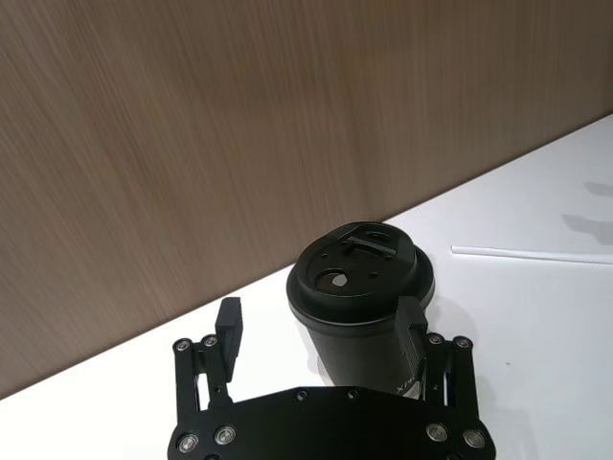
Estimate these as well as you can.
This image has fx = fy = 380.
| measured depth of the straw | 329 mm |
